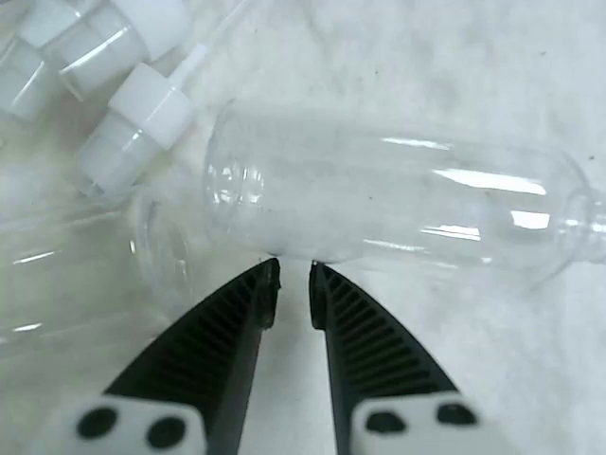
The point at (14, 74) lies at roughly 5.8 inches from the camera.
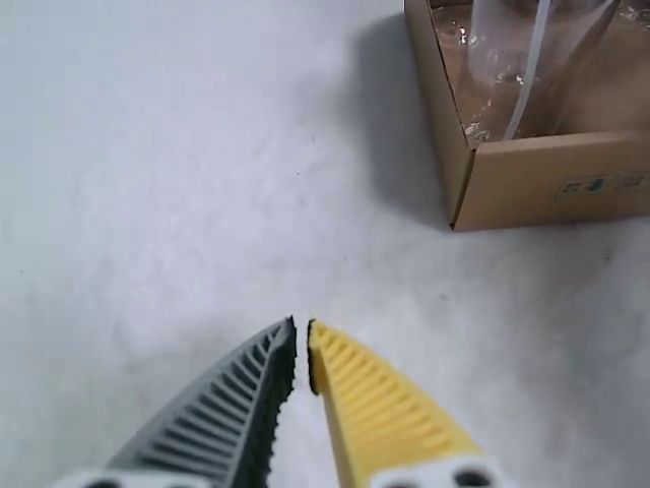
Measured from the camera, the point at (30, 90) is 11.3 inches away.
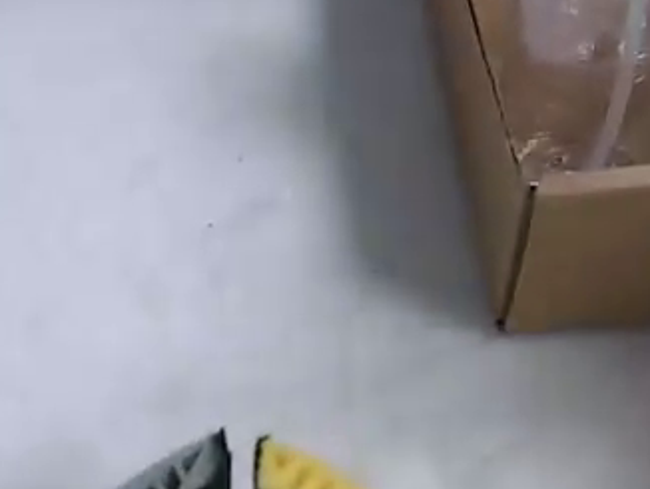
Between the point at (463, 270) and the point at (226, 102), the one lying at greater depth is the point at (226, 102).
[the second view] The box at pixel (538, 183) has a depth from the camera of 6.8 inches.
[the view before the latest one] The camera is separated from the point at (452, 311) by 7.3 inches.
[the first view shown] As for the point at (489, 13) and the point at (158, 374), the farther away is the point at (489, 13).
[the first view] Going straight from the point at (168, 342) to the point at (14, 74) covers 4.6 inches.
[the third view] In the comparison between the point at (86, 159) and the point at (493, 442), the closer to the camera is the point at (493, 442).
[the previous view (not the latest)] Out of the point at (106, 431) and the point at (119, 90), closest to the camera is the point at (106, 431).
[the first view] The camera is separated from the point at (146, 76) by 6.0 inches.
